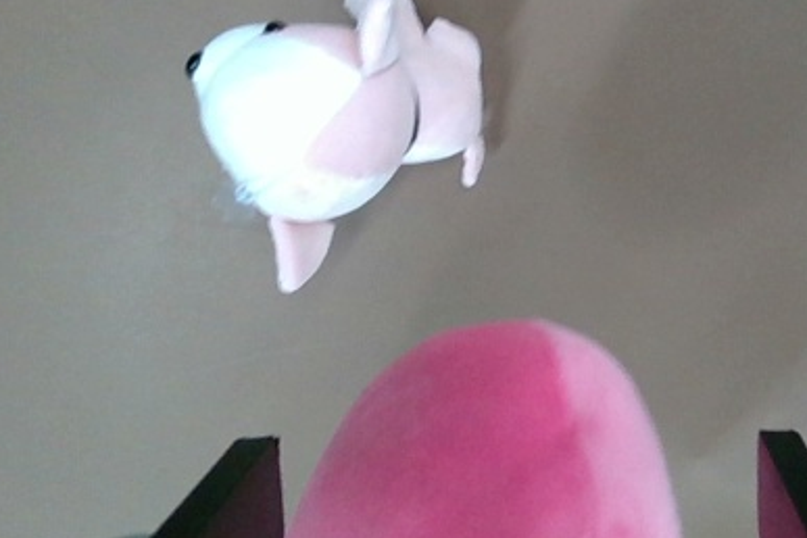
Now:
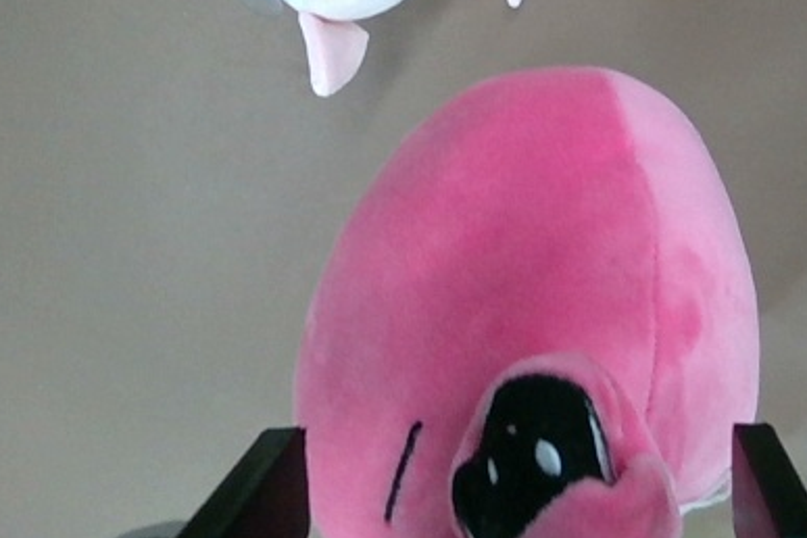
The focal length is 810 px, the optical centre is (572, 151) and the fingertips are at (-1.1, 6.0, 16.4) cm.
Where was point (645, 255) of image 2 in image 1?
[582, 537]
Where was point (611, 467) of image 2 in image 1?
out of view
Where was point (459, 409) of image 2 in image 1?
out of view
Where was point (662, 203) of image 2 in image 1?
[598, 480]
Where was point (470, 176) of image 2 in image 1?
[432, 455]
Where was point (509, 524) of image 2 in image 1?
out of view
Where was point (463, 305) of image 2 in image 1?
out of view
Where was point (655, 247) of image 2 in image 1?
[592, 527]
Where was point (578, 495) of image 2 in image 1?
out of view
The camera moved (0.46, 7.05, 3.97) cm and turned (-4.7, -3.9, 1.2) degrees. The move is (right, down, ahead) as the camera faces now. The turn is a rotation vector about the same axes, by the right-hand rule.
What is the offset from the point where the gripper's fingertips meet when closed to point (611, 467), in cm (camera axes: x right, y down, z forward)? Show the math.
In image 1: out of view, so can't triangulate
Depth by eye ~ 15.5 cm
Right of the camera = (x - centre x) * depth / focal length = (611 - 572) * 15.5 / 810 = 0.7 cm
Down from the camera = (y - centre y) * depth / focal length = (467 - 151) * 15.5 / 810 = 6.0 cm
From the fingertips = (right, down, depth) - fingertips = (0.7, 6.0, 15.5) - (-1.1, 6.0, 16.4) = (1.8, 0.0, -0.9) cm
Between the fingers? yes
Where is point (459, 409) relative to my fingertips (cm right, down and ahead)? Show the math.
In image 1: out of view, so can't triangulate
Depth by eye ~ 18.9 cm
Right of the camera = (x - centre x) * depth / focal length = (459 - 572) * 18.9 / 810 = -2.6 cm
Down from the camera = (y - centre y) * depth / focal length = (409 - 151) * 18.9 / 810 = 6.0 cm
From the fingertips = (right, down, depth) - fingertips = (-2.6, 6.0, 18.9) - (-1.1, 6.0, 16.4) = (-1.5, 0.0, 2.5) cm
Between the fingers? no
